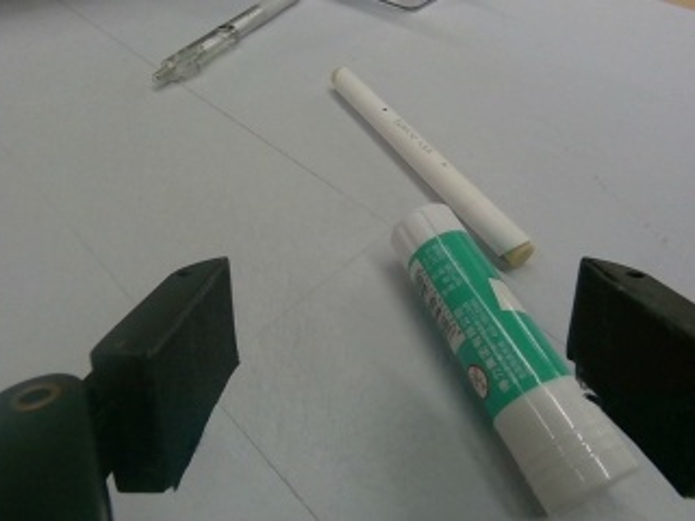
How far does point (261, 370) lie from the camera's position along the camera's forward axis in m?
0.154

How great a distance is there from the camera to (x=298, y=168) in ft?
0.714

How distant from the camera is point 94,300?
173 mm

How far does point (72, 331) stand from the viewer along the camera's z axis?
16.6 cm

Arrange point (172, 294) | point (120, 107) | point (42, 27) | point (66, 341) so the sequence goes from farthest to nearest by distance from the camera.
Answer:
point (42, 27) → point (120, 107) → point (66, 341) → point (172, 294)

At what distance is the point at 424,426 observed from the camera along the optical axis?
141mm

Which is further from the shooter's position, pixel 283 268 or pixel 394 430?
pixel 283 268

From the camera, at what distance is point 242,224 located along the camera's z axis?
19.6cm

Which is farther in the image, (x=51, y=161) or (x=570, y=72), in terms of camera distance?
(x=570, y=72)

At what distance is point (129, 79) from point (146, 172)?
8.9 cm

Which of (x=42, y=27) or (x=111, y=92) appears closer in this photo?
(x=111, y=92)

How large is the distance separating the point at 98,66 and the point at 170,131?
0.089 metres

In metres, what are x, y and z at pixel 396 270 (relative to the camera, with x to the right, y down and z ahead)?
(0.019, 0.004, 0.179)

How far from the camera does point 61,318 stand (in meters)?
0.169

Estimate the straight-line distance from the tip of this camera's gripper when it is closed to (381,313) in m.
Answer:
0.056

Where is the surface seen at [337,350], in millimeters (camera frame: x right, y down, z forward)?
(-3, 30, 158)

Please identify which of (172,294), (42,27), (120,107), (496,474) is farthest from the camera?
(42,27)

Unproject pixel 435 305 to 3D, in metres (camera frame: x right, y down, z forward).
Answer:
(0.028, 0.014, 0.149)

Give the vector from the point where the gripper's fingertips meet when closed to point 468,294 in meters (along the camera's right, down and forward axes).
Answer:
(0.025, 0.004, 0.030)

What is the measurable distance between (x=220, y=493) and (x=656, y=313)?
4.60 inches

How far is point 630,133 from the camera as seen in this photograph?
230 millimetres

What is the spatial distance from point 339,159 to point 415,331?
0.316ft

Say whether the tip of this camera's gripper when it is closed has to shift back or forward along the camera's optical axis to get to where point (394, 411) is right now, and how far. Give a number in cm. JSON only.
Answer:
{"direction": "forward", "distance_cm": 3.2}

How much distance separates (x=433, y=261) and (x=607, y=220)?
0.092 meters

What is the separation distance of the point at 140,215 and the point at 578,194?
18.9 centimetres

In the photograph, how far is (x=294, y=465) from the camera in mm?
135

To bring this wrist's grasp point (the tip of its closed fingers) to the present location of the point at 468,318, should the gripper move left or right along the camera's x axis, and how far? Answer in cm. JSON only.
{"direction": "right", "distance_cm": 2.4}
